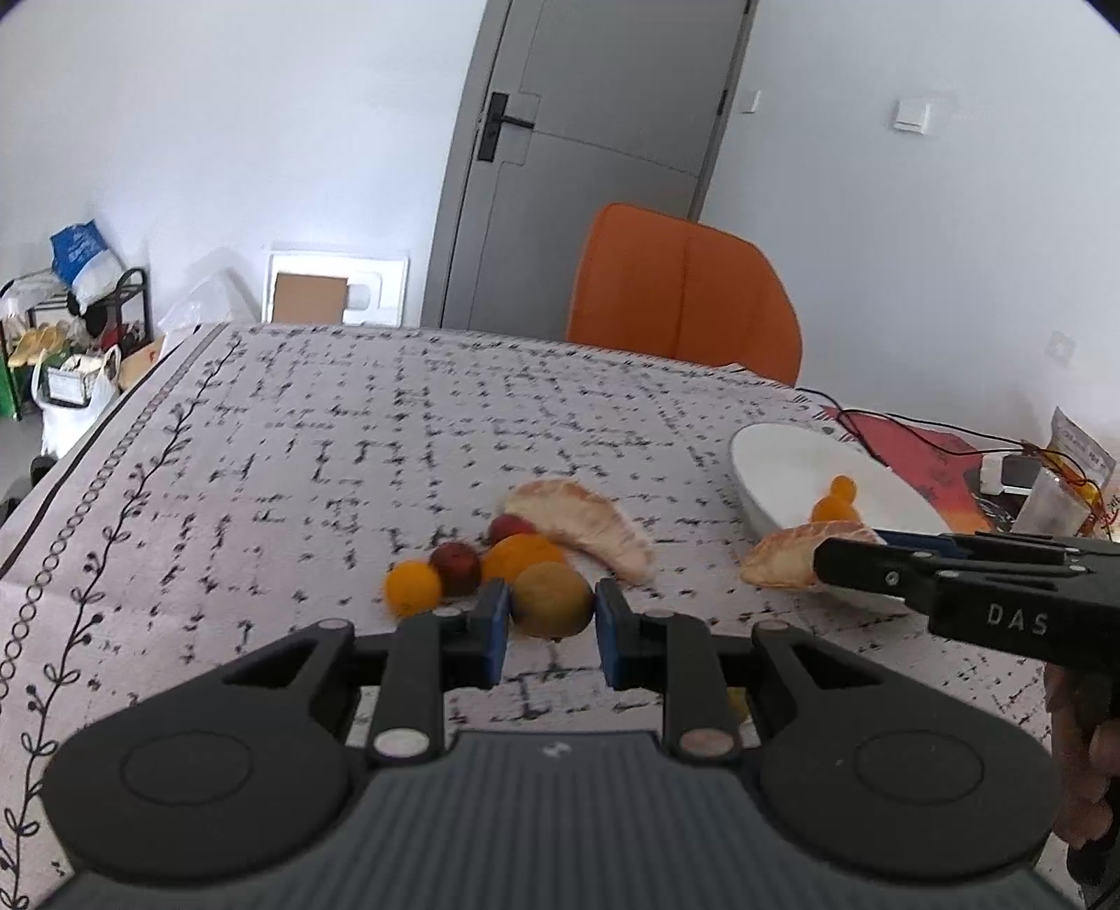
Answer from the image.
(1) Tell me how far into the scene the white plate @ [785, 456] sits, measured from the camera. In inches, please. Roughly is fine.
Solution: 15 inches
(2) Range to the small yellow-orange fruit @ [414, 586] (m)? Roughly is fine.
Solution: 0.21 metres
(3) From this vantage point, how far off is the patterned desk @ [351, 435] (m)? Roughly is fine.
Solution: 0.32 metres
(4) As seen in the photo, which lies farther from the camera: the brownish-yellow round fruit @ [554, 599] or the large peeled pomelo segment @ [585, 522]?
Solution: the large peeled pomelo segment
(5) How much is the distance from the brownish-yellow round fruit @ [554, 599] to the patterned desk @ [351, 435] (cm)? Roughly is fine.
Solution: 23 centimetres
